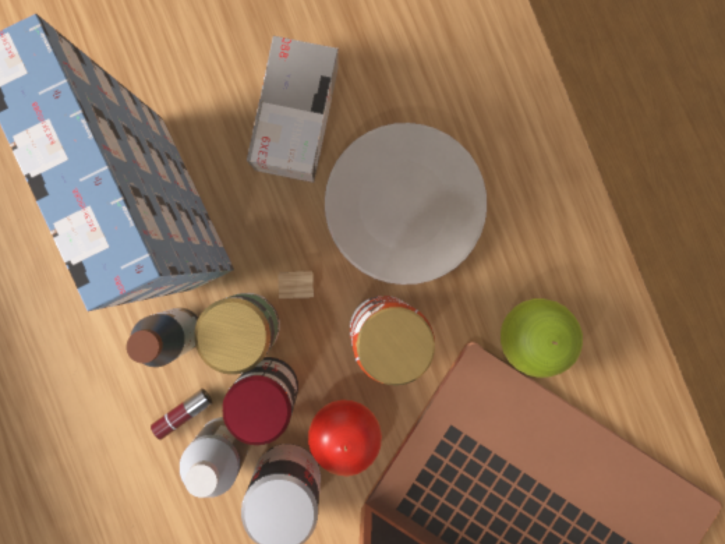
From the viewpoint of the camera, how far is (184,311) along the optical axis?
68.7cm

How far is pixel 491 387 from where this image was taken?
2.352 ft

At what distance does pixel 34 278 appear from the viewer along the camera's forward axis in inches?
27.68

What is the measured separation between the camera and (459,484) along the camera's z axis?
71.6 cm

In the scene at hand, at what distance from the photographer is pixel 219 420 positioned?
700mm

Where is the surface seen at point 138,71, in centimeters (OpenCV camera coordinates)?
(-25.7, -23.0, 70.4)

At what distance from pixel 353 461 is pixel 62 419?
337 millimetres

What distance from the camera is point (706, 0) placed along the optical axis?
54.37 inches

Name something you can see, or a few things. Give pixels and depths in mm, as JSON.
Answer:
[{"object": "box", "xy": [293, 109], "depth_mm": 640}, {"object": "plate", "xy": [406, 204], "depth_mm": 717}, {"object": "battery", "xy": [180, 414], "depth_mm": 693}, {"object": "can", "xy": [282, 498], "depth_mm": 610}]

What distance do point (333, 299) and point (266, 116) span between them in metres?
0.216

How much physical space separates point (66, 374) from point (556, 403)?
0.550 metres

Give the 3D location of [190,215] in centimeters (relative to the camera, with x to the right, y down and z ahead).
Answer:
(-16.7, -5.5, 60.3)

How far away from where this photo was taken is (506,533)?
2.360 ft

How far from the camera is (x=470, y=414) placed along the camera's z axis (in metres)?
0.716

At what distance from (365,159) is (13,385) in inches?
18.74
